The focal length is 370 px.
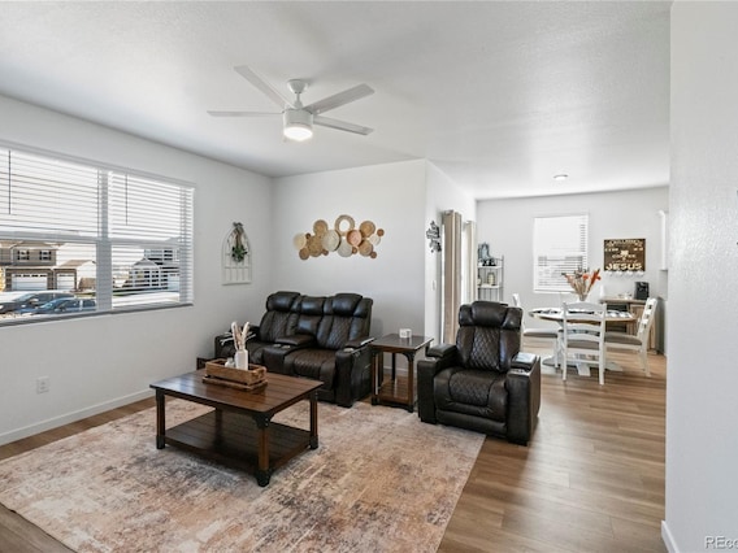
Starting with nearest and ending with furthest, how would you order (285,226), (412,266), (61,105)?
(61,105), (412,266), (285,226)

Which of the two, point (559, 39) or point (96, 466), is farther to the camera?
point (96, 466)

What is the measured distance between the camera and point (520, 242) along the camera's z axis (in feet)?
23.3

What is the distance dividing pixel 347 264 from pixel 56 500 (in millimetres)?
3619

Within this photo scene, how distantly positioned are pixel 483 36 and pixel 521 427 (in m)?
2.70

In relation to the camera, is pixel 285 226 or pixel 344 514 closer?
pixel 344 514

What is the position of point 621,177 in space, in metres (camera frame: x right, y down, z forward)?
(3.67, -1.44, 5.36)

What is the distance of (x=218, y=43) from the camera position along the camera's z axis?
224cm

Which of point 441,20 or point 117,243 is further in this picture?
point 117,243

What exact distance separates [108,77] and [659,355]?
24.5 feet

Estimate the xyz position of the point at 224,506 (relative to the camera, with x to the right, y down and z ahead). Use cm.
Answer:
(-84, 135, 219)

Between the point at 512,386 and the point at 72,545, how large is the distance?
113 inches

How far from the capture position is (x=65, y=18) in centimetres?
203

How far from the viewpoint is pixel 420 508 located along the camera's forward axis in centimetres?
217

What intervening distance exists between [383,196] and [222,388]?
310 centimetres

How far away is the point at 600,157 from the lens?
14.6 ft

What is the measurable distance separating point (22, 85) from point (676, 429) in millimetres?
4662

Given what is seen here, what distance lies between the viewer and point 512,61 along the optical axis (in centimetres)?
239

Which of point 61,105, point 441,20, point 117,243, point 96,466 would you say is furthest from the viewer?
point 117,243

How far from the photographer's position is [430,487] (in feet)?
7.77

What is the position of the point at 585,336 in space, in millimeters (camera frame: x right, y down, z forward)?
(2605, 727, 4451)

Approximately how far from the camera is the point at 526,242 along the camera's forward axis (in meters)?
7.03

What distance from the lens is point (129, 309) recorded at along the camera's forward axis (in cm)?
384
